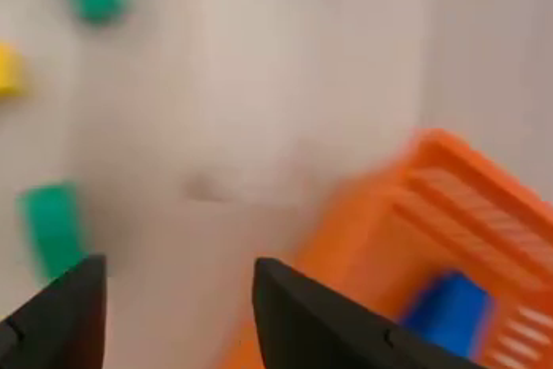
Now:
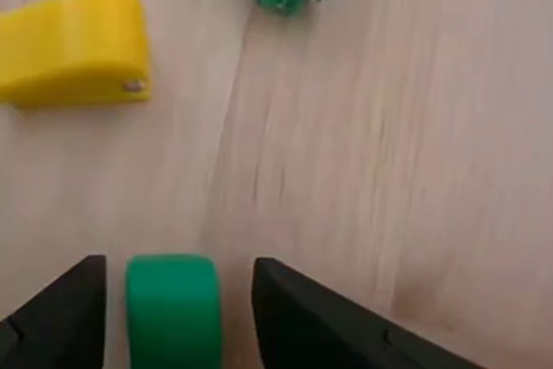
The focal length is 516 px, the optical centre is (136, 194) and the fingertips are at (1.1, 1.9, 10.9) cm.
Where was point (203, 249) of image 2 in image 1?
[68, 173]
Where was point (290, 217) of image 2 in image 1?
[119, 146]
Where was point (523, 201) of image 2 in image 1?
[254, 115]
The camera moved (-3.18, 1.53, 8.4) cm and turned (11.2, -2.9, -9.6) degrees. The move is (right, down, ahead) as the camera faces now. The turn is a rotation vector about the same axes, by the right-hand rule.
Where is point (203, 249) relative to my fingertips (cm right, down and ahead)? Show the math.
In image 1: (68, 173)
Lens distortion: small
Corrected for the turn = (68, 173) rotated by (-11.2, 2.9, 9.6) degrees = (90, 265)
Parallax in x = 90 − 203 = -113 px
Pixels from centre = 90 − 136 = -46 px
Depth = (focal length × move right − pixels from centre × move ahead) ÷ parallax = (516 × (-3.18) − (-46) × 8.4) ÷ (-113) = (-1640.88 − (-386.4)) ÷ (-113) = -1254.48 ÷ (-113) = 11.1 cm
Right of the camera = (x − centre x) × depth ÷ focal length = (203 − 136) × 11.1 ÷ 516 = 1.4 cm
Down from the camera = (y − centre y) × depth ÷ focal length = (249 − 194) × 11.1 ÷ 516 = 1.2 cm
Offset = (right, down, depth) − fingertips = (1.4, 1.2, 11.1) − (1.1, 1.9, 10.9) = (0.3, -0.7, 0.2) cm
Is that point where the fingertips would close? yes
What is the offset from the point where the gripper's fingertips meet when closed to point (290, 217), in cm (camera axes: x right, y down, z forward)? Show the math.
In image 1: (119, 146)
Lens distortion: small
Corrected for the turn = (119, 146) rotated by (-11.2, 2.9, 9.6) degrees = (145, 247)
Parallax in x = 145 − 290 = -145 px
Pixels from centre = 145 − 136 = 9 px
Depth = (focal length × move right − pixels from centre × move ahead) ÷ parallax = (516 × (-3.18) − 9 × 8.4) ÷ (-145) = (-1640.88 − 75.6) ÷ (-145) = -1716.48 ÷ (-145) = 11.8 cm
Right of the camera = (x − centre x) × depth ÷ focal length = (290 − 136) × 11.8 ÷ 516 = 3.5 cm
Down from the camera = (y − centre y) × depth ÷ focal length = (217 − 194) × 11.8 ÷ 516 = 0.5 cm
Offset = (right, down, depth) − fingertips = (3.5, 0.5, 11.8) − (1.1, 1.9, 10.9) = (2.4, -1.4, 0.9) cm
Is that point where the fingertips would close? maybe
